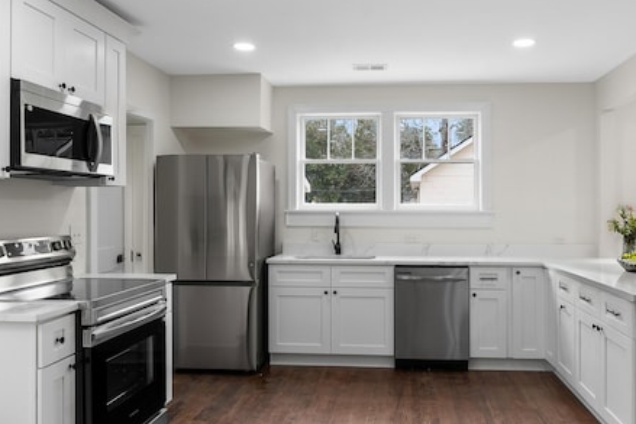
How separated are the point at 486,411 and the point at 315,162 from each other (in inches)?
110

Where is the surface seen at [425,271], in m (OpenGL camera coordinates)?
(0.87, -0.48, -4.53)

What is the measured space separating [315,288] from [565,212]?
2374 millimetres

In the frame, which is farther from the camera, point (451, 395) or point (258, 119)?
point (258, 119)

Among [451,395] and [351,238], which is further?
[351,238]

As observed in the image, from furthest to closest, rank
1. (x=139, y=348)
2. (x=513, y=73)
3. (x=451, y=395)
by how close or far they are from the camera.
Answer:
(x=513, y=73) → (x=451, y=395) → (x=139, y=348)

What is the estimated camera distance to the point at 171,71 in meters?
4.98

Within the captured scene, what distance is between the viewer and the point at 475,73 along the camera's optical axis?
479 centimetres

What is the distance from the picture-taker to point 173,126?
203 inches

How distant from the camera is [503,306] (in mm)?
4484

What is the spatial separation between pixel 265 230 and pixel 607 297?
2749 mm

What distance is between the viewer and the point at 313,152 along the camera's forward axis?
5.46 m

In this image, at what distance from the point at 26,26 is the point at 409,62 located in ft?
8.88

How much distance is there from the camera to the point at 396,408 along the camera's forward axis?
3635mm

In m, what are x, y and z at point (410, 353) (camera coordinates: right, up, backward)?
(0.76, -1.16, -4.53)

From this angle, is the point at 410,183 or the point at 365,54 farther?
the point at 410,183

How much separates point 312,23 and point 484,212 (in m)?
2.39

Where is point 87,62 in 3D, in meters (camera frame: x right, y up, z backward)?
(-1.26, 0.82, -3.28)

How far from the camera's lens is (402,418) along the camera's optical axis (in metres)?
3.44

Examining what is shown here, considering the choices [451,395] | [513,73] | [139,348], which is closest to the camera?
[139,348]

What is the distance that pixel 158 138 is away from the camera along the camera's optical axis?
193 inches

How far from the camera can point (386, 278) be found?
182 inches

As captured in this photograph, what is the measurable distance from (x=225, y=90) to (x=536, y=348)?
3.39 meters
